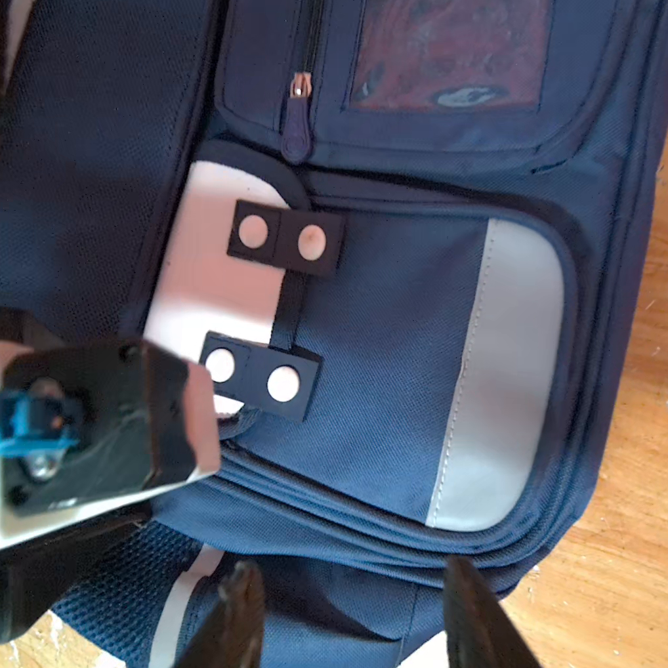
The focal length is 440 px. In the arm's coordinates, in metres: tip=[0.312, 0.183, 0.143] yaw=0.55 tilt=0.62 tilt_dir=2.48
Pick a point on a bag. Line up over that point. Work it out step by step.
Bag: at (420, 104)
Where the gripper would land: (400, 495)
Offset right in the image ≈ 0.010 m
Offset up in the image ≈ 0.146 m
Image right, in the arm's axes = (cos(yaw), sin(yaw)) = (cos(0.55), sin(0.55)) = (0.853, 0.523)
Image up, in the arm's axes = (-sin(yaw), cos(yaw)) = (-0.523, 0.853)
Move = offset right · image right + offset up · image up = 0.010 · (0.853, 0.523) + 0.146 · (-0.523, 0.853) = (-0.068, 0.130) m
New position = tip + move = (0.312, 0.183) + (-0.068, 0.130) = (0.244, 0.313) m
Distance to move = √((-0.068)² + 0.130²) = 0.147 m
Lined up before the move (within 0.02 m)? 0.147 ≥ 0.02, so no
